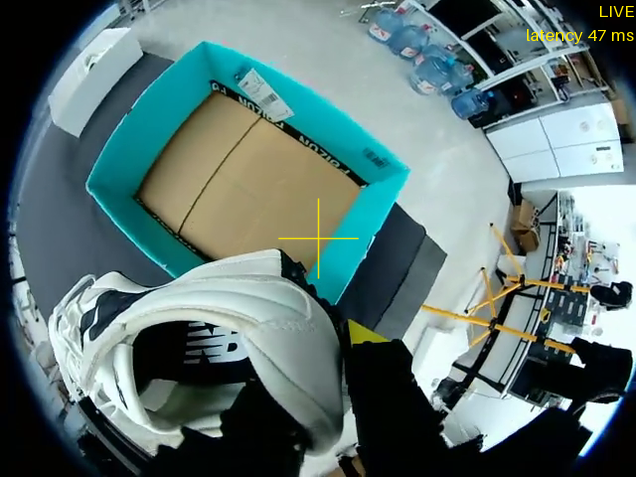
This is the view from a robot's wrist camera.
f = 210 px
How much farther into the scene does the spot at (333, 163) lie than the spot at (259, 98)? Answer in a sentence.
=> The spot at (333, 163) is more remote from the camera than the spot at (259, 98) by 9.9 cm.
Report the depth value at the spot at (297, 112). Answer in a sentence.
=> The spot at (297, 112) has a depth from the camera of 27.5 cm.
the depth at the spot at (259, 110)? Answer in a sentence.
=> The distance between the lens and the spot at (259, 110) is 31.4 cm.
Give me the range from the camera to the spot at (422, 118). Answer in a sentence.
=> The distance from the camera to the spot at (422, 118) is 141.8 cm.
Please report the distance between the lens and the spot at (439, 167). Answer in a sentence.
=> The depth at the spot at (439, 167) is 148.1 cm.
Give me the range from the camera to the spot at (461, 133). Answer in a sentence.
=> The depth of the spot at (461, 133) is 159.0 cm.
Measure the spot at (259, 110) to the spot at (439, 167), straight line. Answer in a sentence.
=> The straight-line distance between the spot at (259, 110) and the spot at (439, 167) is 159.6 cm.
